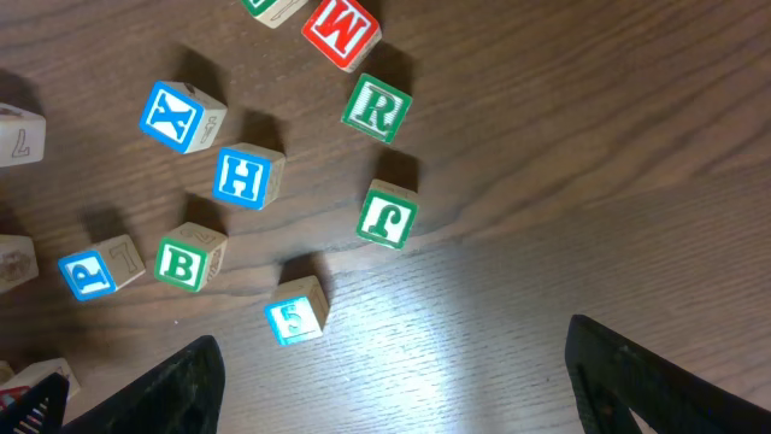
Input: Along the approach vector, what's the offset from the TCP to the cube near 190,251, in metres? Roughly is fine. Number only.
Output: 0.13
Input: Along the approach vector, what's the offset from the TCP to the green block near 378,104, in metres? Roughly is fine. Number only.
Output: 0.14
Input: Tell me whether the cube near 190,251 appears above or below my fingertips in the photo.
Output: Above
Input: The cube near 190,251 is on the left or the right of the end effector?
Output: left
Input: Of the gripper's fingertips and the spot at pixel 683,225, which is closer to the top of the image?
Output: The spot at pixel 683,225
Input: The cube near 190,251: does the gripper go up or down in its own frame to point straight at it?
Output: down
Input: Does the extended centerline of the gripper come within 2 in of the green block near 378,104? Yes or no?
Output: Yes
